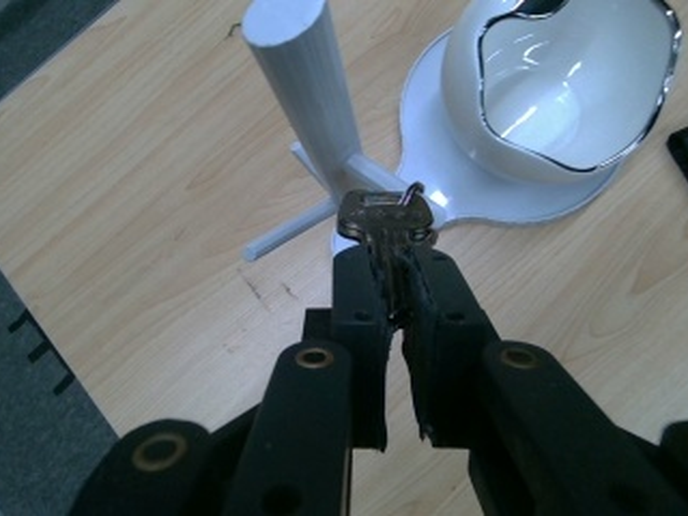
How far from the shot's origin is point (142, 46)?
402mm

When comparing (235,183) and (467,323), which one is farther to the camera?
(235,183)

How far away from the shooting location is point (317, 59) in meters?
0.11

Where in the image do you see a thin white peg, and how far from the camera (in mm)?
[289, 231], 199 mm

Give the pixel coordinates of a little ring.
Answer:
[413,194]

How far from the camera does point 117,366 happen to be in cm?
35.7

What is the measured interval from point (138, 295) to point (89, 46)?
23.0 cm

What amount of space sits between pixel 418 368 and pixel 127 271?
33.6 centimetres

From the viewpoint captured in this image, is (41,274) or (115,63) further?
(115,63)

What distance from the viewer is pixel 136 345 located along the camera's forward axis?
0.36 m

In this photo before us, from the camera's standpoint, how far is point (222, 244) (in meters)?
0.36

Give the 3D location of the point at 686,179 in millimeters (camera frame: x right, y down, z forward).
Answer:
(249, -57, 337)

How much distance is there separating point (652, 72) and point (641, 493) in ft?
1.03

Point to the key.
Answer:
[381,218]

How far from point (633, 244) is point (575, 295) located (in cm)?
5.7

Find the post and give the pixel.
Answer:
(308, 91)

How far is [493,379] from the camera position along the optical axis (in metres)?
0.07

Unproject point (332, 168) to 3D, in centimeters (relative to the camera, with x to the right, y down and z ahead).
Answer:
(-0.4, -3.1, 16.5)

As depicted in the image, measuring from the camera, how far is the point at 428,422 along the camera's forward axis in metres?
0.08

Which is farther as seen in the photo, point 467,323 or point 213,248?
point 213,248

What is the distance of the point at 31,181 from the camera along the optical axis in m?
0.39
